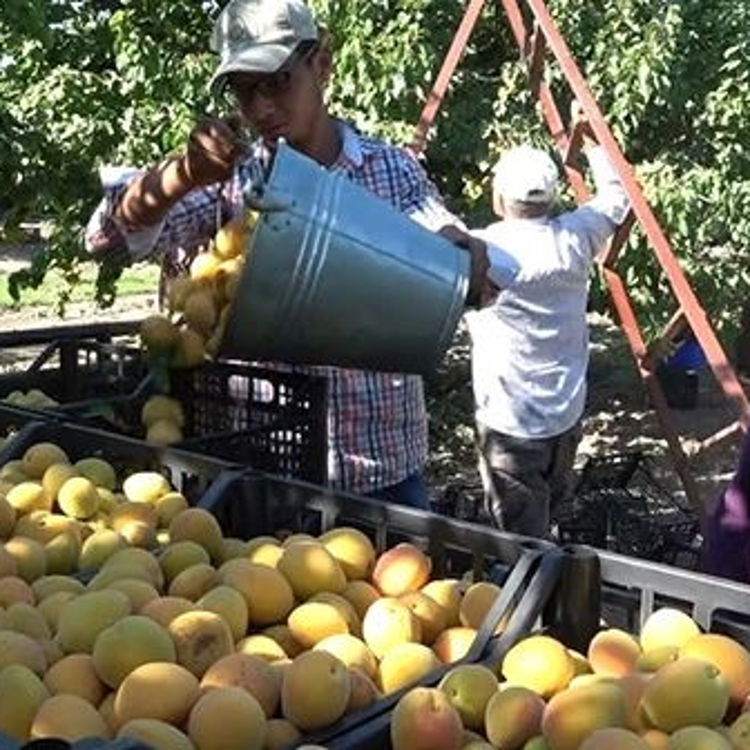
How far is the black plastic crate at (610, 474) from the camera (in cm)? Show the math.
Edges: (578, 475), (644, 467)
Real size ≈ 28.3 cm
Size in pixels = √((644 − 578)² + (475 − 467)²) = 66 px
Focal length ≈ 1220 px
Depth = focal length × real size ÷ size in pixels = 1220 × 28.3 ÷ 66 = 523.1 cm
